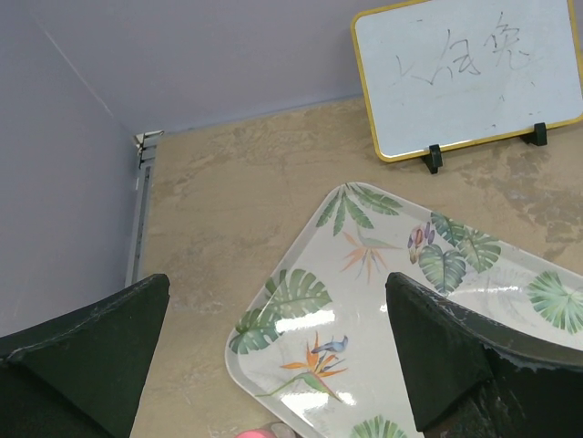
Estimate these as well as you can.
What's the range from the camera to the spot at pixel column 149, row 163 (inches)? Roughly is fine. 25 inches
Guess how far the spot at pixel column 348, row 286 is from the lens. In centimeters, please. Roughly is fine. 44 centimeters
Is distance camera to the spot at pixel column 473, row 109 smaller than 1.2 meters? yes
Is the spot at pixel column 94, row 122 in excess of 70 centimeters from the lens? no
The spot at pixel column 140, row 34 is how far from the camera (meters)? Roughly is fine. 0.50 meters
